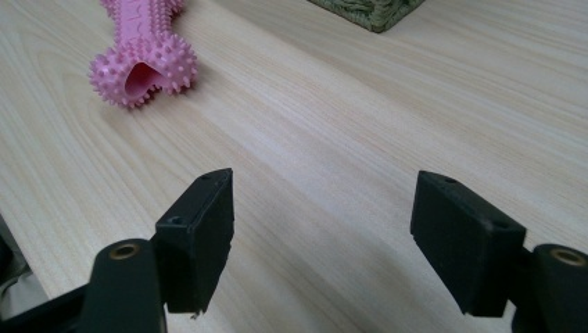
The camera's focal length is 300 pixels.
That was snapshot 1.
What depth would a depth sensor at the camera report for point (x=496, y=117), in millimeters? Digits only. 151
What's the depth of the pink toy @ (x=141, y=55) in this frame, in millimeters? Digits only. 162
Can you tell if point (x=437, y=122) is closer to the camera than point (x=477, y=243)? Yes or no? no
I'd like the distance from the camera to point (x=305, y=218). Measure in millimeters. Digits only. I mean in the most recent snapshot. 134
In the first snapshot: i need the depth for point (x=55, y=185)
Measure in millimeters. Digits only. 158
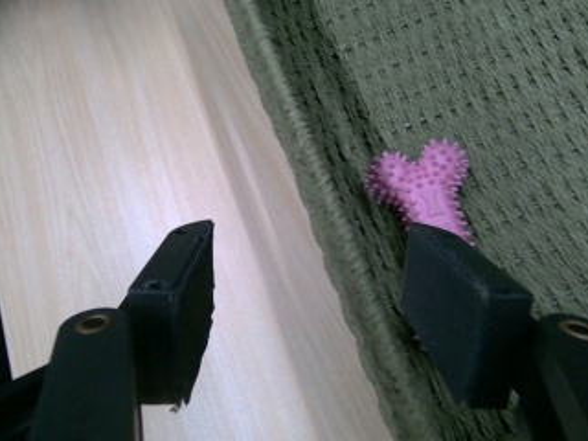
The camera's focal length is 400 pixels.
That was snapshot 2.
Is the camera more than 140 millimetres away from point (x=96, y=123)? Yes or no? yes
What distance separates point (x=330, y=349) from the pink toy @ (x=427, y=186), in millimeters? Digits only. 111
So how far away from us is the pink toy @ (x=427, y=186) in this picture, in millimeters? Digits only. 225
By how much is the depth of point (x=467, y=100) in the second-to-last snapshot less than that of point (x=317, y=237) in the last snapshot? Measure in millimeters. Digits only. 94
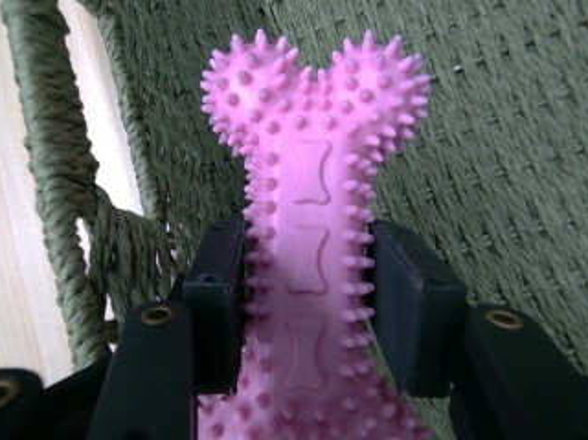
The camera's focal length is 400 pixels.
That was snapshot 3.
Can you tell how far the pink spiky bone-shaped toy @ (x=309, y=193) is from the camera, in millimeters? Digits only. 78
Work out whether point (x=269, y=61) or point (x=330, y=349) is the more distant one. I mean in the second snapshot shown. point (x=330, y=349)
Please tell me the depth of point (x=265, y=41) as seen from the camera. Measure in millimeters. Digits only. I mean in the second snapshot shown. 158
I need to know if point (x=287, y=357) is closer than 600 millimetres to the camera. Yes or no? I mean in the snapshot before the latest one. yes
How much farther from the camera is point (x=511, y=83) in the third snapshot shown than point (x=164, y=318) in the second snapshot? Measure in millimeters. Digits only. 111
